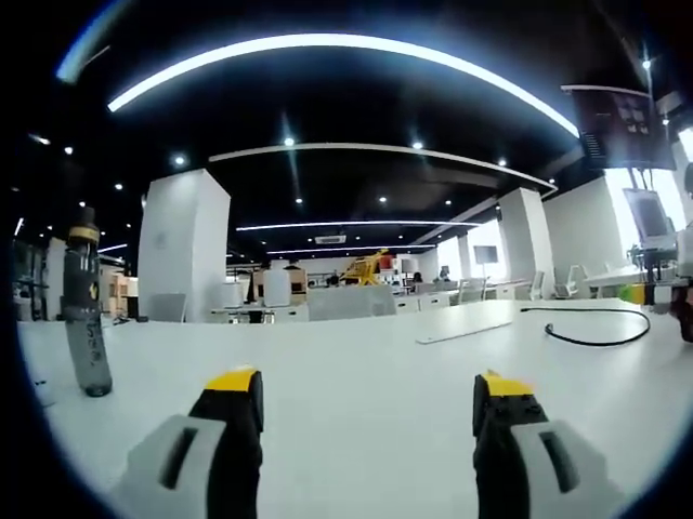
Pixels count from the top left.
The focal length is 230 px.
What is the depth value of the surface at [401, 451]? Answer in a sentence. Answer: In this image, the depth of the surface at [401, 451] is roughly 14.3 centimetres.
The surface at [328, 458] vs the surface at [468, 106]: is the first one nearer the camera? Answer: Yes.
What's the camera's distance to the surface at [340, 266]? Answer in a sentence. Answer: Seen from the camera, the surface at [340, 266] lies at a depth of 575.4 centimetres.
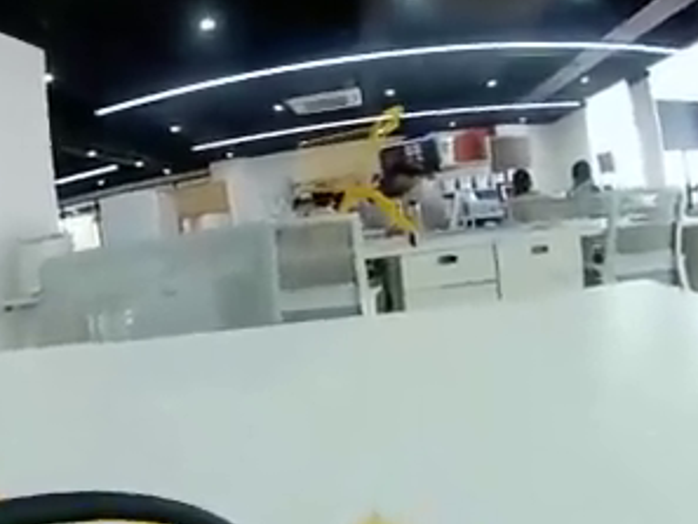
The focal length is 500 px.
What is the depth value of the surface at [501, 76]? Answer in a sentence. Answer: In this image, the depth of the surface at [501, 76] is roughly 565.2 centimetres.
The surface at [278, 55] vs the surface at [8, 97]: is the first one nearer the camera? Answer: No.
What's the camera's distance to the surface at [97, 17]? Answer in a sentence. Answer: Seen from the camera, the surface at [97, 17] lies at a depth of 320.3 centimetres.
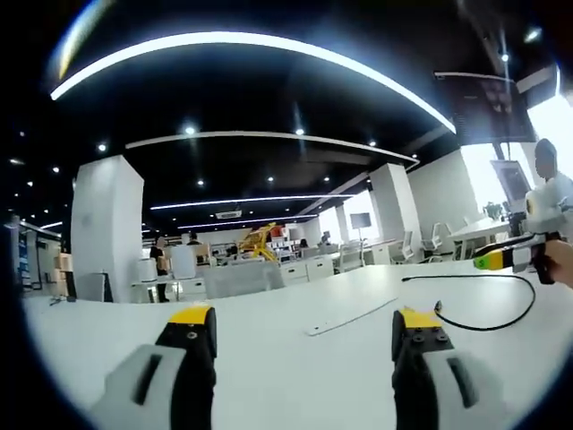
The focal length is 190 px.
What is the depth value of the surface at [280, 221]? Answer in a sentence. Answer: In this image, the depth of the surface at [280, 221] is roughly 599.3 centimetres.
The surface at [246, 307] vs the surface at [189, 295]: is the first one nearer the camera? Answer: Yes.
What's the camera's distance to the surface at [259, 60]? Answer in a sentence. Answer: Seen from the camera, the surface at [259, 60] lies at a depth of 148.3 centimetres.
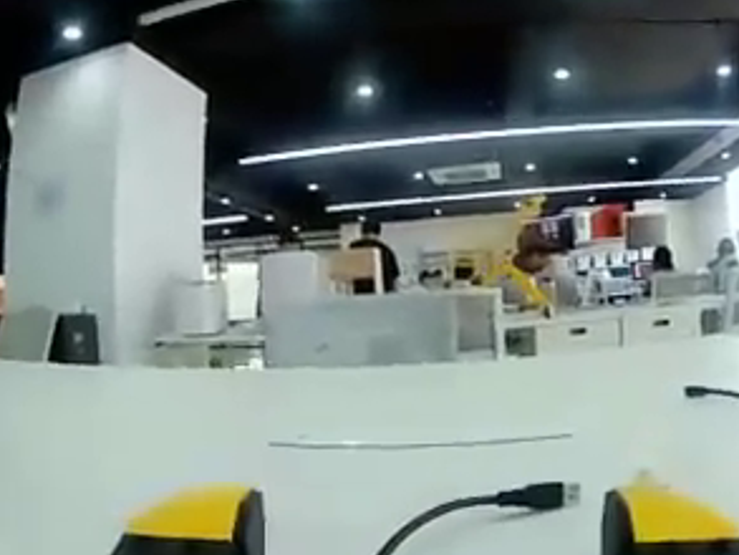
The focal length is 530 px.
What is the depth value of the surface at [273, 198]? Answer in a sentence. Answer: In this image, the depth of the surface at [273, 198] is roughly 569.3 centimetres.
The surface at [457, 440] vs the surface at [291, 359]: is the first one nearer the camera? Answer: Yes.
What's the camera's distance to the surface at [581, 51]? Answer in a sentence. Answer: Seen from the camera, the surface at [581, 51] lies at a depth of 389.1 centimetres.
